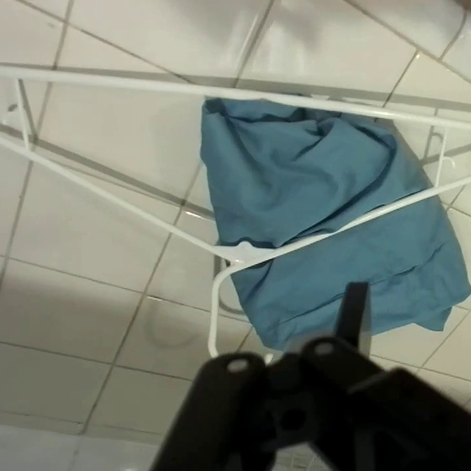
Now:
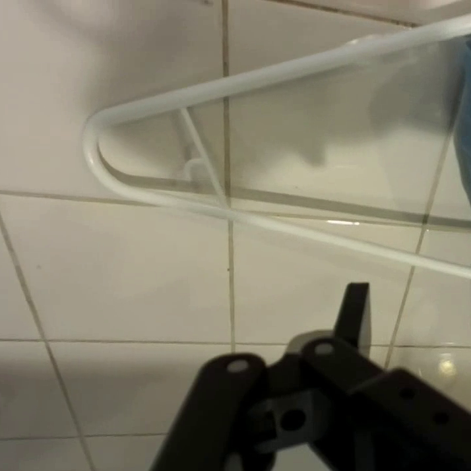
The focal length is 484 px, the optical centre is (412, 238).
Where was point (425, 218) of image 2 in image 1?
[183, 201]
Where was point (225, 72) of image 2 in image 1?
[54, 68]
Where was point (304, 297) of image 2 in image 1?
[78, 235]
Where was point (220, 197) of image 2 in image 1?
[27, 143]
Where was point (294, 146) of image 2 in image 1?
[93, 126]
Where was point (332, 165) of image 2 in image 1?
[119, 146]
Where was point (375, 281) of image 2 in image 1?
[141, 239]
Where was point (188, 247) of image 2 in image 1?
out of view
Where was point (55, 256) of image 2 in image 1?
out of view
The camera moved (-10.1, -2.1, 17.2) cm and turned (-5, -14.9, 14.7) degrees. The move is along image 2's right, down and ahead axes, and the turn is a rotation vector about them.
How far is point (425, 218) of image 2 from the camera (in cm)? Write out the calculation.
In image 1: (183, 201)
Lens distortion: small
With the camera's turn undone = (183, 201) rotated by (5, 14.9, -14.7) degrees = (314, 203)
Shift in x = 314 - 425 = -111 px
Pixels from centre = 314 - 412 = -98 px
Depth = (focal length × move right - pixels from centre × move ahead) / shift = (484 × (-10.1) - (-98) × 17.2) / (-111) = (-4888.4 - (-1685.6)) / (-111) = -3202.8 / (-111) = 28.9 cm
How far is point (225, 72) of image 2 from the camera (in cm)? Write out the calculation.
In image 1: (54, 68)
Lens distortion: small
With the camera's turn undone = (54, 68) rotated by (5, 14.9, -14.7) degrees = (183, 119)
Shift in y = 119 - 72 = 47 px
Pixels from centre = 119 - 238 = -119 px
Depth = (focal length × move down - pixels from centre × move ahead) / shift = (484 × (-2.1) - (-119) × 17.2) / 47 = (-1016.4 - (-2046.8)) / 47 = 1030.4 / 47 = 21.9 cm
